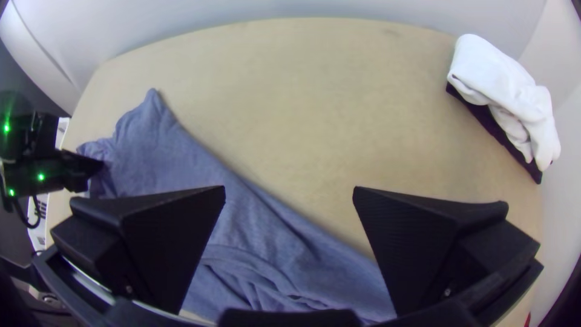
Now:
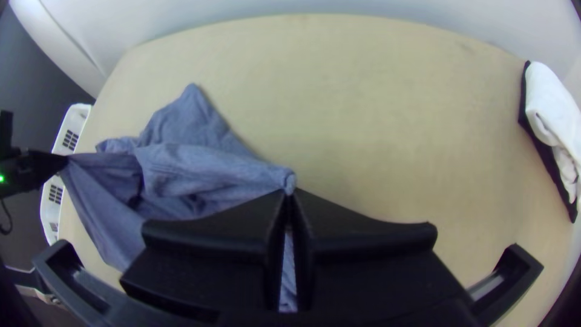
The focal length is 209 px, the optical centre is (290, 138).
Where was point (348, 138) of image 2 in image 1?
[267, 117]
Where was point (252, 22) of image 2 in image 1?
[201, 34]
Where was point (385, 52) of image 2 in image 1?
[307, 46]
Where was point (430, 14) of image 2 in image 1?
[359, 9]
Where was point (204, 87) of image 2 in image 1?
[162, 91]
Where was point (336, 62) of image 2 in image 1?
[264, 60]
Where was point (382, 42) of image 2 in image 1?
[306, 38]
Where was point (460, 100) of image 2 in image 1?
[377, 77]
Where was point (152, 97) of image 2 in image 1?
[121, 104]
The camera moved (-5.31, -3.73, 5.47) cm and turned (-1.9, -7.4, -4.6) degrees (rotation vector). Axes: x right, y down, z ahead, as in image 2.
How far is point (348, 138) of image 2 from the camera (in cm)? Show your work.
In image 1: (267, 117)
Lens distortion: small
Corrected for the turn = (267, 117) rotated by (1.9, 7.4, 4.6) degrees = (296, 109)
Disparity in x = 296 - 348 = -52 px
Pixels from centre = 296 - 290 = 6 px
Depth = (focal length · move right - pixels from centre · move ahead) / disparity = (209 · (-5.31) - 6 · 5.47) / (-52) = (-1109.79 - 32.82) / (-52) = -1142.61 / (-52) = 22.0 cm
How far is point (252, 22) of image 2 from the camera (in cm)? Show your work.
In image 1: (201, 34)
Lens distortion: too large to triangulate
Depth by eye ≈ 34.9 cm
